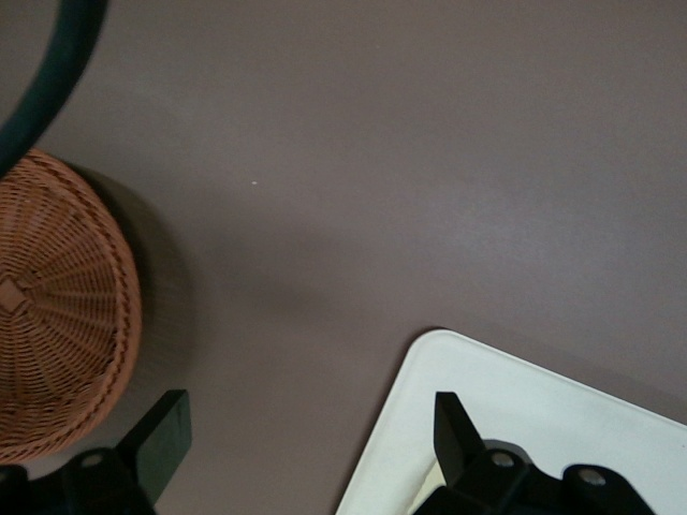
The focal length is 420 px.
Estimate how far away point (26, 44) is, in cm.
38.5
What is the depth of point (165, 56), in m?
0.381
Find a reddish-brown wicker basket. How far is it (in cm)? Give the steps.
Position in the image: (70, 295)
Opposite edges: (70, 170), (70, 442)
Apparent span = 442 − 170 = 272 px
True span ≈ 23.4 cm
Depth = focal length × true span ÷ apparent span = 420 × 23.4 ÷ 272 = 36.1 cm
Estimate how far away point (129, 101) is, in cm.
38.6
